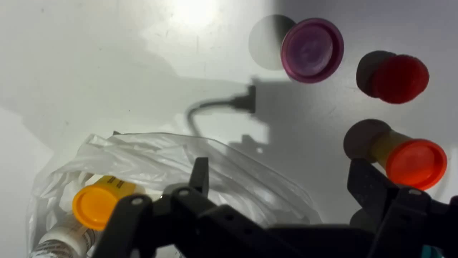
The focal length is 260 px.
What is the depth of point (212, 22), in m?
0.263
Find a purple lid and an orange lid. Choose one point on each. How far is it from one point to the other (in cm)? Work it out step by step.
Purple lid: pixel (312, 47), depth ≈ 21.7 cm
Orange lid: pixel (94, 200), depth ≈ 27.0 cm
Gap in the image plane ≈ 25.0 cm
Depth gap = 27.0 - 21.7 = 5.3 cm
Straight-line distance = √(gap in the image plane² + depth gap²) = √(25.0² + 5.3²) = 25.6 cm
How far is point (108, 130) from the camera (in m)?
0.302
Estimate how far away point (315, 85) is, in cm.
27.7
